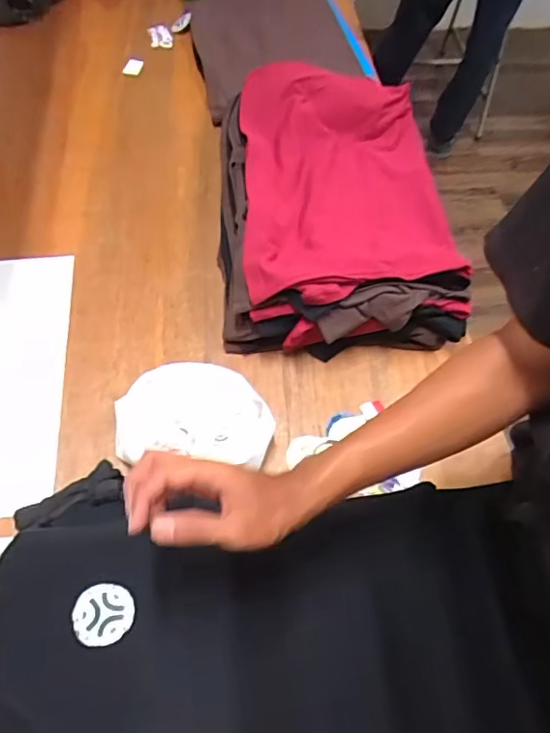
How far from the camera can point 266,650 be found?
0.66 meters

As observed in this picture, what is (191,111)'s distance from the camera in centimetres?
117.8

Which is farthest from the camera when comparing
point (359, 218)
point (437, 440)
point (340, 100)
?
point (340, 100)

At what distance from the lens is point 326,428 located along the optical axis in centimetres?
76.1

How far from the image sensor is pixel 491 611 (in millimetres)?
685

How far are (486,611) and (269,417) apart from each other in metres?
0.37

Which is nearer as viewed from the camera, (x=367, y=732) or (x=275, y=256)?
(x=367, y=732)

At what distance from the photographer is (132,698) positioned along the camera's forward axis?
0.59m

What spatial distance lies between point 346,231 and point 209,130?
471 millimetres

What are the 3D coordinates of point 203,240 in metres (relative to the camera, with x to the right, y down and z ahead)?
(-0.115, -0.205, 0.889)

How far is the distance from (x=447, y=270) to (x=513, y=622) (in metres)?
0.46

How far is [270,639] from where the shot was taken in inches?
26.27

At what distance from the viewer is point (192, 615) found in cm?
64.9

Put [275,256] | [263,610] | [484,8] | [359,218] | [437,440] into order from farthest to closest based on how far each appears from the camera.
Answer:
[484,8] > [359,218] > [275,256] > [263,610] > [437,440]

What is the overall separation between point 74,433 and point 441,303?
1.787ft

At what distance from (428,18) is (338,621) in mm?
2250

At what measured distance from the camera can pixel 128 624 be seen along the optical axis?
54.3 cm

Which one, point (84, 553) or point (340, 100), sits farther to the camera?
point (340, 100)

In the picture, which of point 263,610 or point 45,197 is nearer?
point 263,610

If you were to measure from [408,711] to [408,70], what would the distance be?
2.46 meters

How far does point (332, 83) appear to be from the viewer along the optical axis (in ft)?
3.15

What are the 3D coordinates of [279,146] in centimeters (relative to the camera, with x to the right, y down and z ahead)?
(0.8, -37.8, 93.3)

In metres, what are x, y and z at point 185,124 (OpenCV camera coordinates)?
(-0.189, -0.515, 1.161)
